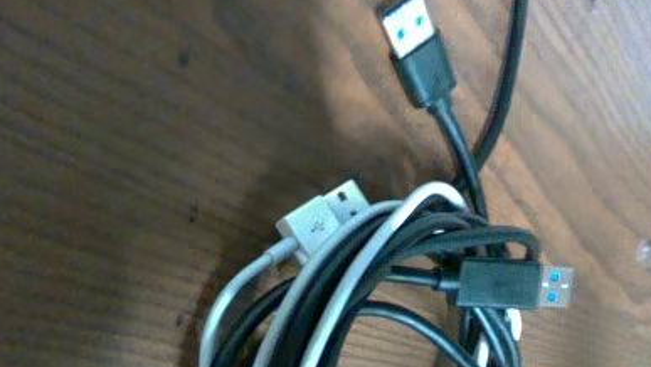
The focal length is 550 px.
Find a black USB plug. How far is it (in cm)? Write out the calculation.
Pixel: (421, 61)
Opposite edges: (397, 5), (439, 101)
Apparent span = √((439 − 397)² + (101 − 5)²) = 105 px
True span ≈ 3.0 cm
Distance from the camera = focal length × true span / apparent span = 550 × 3.0 / 105 = 15.7 cm
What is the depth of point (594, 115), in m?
0.25
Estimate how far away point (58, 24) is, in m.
0.10
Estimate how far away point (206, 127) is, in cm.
12.2
